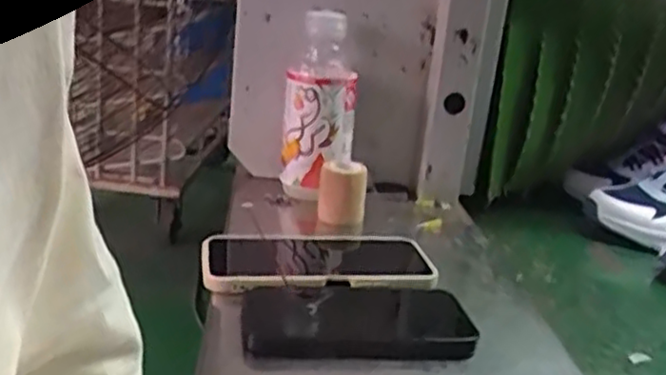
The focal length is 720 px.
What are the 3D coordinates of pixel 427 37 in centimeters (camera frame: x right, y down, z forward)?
(9.3, -14.8, 70.8)

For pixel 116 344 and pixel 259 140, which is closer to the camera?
pixel 116 344

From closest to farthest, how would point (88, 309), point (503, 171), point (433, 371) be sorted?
point (88, 309), point (433, 371), point (503, 171)

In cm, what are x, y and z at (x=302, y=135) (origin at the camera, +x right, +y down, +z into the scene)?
(-2.9, -4.9, 67.9)

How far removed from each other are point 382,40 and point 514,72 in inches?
5.39

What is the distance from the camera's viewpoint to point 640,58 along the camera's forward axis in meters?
0.716

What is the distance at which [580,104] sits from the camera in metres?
0.745

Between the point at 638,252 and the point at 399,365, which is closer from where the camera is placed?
the point at 399,365

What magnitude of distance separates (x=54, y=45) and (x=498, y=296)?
1.370 feet

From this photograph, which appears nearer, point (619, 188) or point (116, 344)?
point (116, 344)

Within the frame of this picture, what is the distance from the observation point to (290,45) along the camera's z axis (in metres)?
0.685

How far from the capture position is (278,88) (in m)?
0.695

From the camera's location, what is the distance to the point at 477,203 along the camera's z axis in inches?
29.36

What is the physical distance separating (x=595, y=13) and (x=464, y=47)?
153 mm

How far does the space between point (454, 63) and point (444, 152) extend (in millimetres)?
88

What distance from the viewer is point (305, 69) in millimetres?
669

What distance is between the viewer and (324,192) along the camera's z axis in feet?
2.129

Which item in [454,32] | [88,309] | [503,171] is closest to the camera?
[88,309]

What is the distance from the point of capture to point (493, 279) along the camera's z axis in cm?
56.9

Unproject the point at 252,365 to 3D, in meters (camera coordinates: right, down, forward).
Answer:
(-0.049, 0.108, 0.435)

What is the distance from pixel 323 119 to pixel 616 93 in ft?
1.048

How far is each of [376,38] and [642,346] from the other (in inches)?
15.33

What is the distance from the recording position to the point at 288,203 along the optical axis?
0.692 meters
